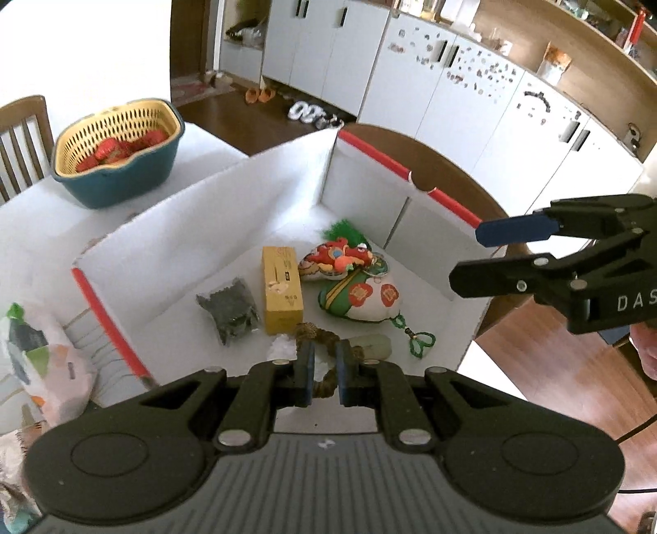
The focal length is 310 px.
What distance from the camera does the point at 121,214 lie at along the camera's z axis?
313mm

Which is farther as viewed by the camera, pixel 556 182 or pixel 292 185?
pixel 556 182

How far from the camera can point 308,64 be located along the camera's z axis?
6.039 feet

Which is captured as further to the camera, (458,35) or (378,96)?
(378,96)

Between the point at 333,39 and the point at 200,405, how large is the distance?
7.250 feet

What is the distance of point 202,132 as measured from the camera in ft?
1.475

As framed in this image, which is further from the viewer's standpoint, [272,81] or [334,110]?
[272,81]

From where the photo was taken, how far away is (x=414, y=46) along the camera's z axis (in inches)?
53.29

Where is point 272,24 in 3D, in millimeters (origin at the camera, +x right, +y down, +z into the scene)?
(-416, -1925, 1765)

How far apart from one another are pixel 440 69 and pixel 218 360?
180.7cm

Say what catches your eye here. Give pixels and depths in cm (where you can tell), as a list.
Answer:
- brown cord (323, 384)
- white box (197, 217): 22.8 cm
- basket (119, 151): 30.9 cm
- embroidered pouches (357, 287): 27.2 cm
- dark packet (230, 308): 24.8 cm
- yellow carton (282, 283): 26.6 cm

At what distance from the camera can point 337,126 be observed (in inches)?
77.20

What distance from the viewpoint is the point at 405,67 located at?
1.468 metres

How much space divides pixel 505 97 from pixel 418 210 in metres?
1.534

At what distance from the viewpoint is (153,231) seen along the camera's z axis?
0.645 ft

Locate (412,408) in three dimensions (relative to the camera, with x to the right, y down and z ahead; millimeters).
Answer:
(22, 34, 71)

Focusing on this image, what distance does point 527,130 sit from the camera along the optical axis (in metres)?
1.248

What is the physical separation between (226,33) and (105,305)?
309.1 cm
